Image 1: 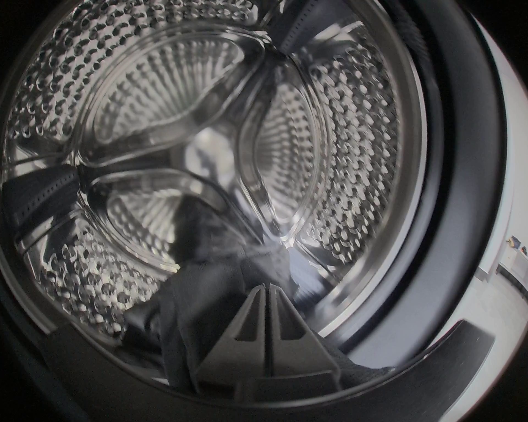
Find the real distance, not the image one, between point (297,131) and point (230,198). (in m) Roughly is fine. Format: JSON {"estimate_m": 0.24}
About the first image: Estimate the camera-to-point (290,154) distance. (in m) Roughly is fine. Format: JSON {"estimate_m": 0.35}
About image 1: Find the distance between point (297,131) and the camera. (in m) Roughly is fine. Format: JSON {"estimate_m": 0.32}
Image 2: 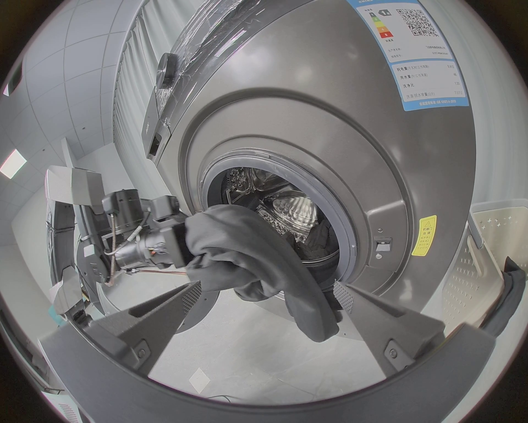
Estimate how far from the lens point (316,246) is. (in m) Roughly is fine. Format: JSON {"estimate_m": 0.44}
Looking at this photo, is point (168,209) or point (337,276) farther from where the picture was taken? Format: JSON {"estimate": "point (337,276)"}
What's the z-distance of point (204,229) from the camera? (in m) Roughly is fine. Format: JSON {"estimate_m": 0.14}
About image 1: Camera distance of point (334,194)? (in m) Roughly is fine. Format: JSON {"estimate_m": 0.28}
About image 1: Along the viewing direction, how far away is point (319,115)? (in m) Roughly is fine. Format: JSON {"estimate_m": 0.26}
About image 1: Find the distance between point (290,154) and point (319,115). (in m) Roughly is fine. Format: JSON {"estimate_m": 0.12}
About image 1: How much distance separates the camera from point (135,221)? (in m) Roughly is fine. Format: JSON {"estimate_m": 0.21}
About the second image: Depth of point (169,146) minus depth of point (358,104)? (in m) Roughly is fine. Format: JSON {"estimate_m": 0.17}
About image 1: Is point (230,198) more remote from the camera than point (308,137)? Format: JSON {"estimate": false}
